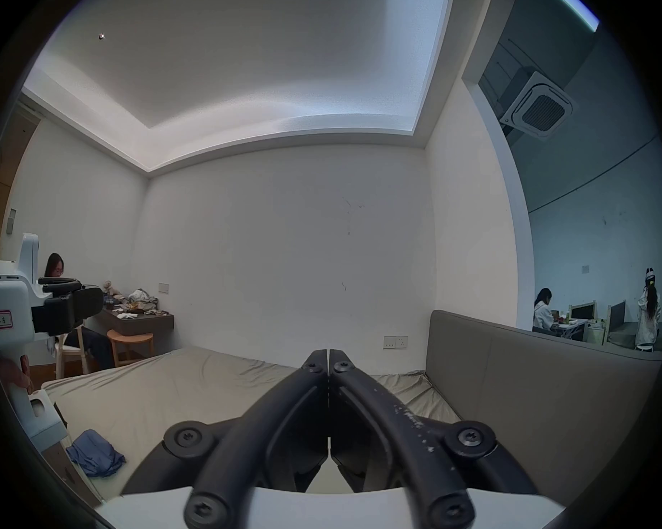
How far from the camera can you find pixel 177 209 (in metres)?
1.692

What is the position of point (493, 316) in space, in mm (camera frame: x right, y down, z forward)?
(696, 225, 673)

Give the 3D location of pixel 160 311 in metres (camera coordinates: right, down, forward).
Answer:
(-1.717, 0.475, 1.548)

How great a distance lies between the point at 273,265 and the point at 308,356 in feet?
2.397

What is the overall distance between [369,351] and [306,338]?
465mm

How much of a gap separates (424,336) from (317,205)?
50.33 inches

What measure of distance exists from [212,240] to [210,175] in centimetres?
71.3

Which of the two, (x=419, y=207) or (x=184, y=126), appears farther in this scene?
(x=184, y=126)

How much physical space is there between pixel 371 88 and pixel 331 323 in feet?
6.774

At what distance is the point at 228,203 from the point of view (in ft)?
5.314

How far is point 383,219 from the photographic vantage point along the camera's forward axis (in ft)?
4.806

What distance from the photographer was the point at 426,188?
146.1cm

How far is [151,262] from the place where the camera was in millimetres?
1667

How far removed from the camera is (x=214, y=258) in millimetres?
1568

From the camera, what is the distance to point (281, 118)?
1.588 metres

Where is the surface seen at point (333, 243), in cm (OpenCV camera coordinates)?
(1.6, -15.6, 148.1)

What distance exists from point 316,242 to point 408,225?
2.295 feet

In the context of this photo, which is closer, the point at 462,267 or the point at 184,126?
the point at 462,267

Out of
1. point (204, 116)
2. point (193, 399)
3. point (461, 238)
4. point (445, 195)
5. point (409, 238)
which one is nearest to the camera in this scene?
point (193, 399)

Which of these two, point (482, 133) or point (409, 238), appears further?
point (409, 238)

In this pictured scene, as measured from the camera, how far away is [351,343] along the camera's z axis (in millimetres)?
1383

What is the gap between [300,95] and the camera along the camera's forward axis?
4.918ft

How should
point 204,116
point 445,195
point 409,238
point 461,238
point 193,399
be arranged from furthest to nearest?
point 204,116
point 409,238
point 445,195
point 461,238
point 193,399
